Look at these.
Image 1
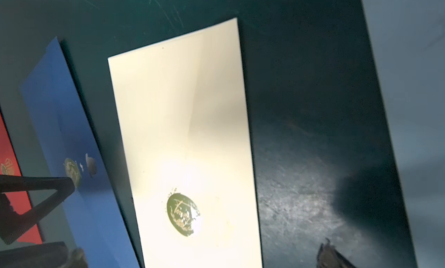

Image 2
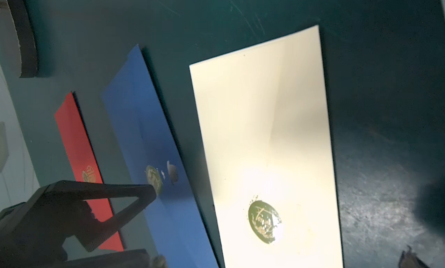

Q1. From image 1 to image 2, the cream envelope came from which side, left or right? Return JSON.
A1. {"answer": "left"}

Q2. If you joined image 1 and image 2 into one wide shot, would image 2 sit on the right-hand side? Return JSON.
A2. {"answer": "no"}

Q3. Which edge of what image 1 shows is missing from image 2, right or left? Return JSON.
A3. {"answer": "right"}

